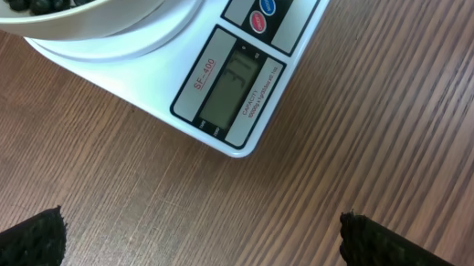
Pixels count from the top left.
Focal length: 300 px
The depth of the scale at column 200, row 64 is 8 inches.
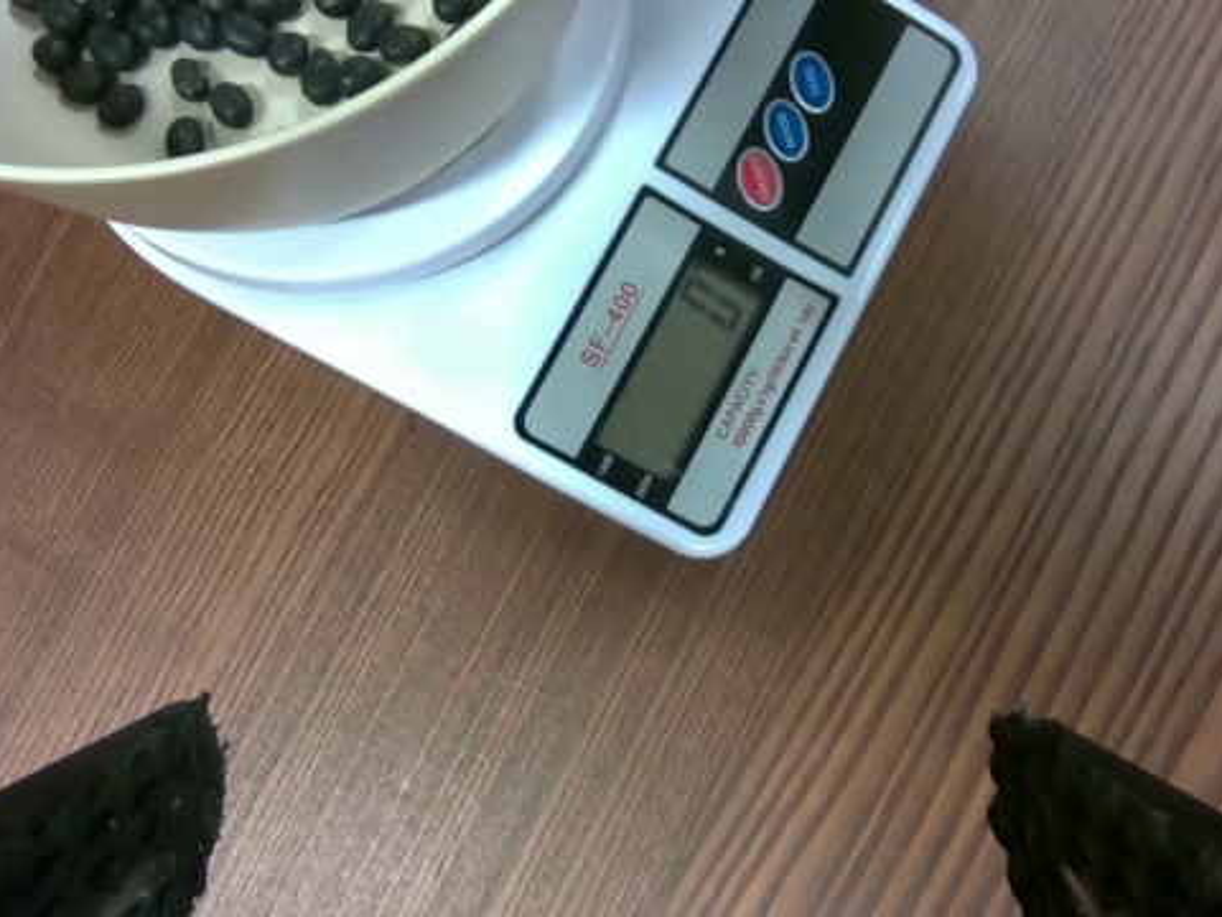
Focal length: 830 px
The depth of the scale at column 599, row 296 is 8 inches.
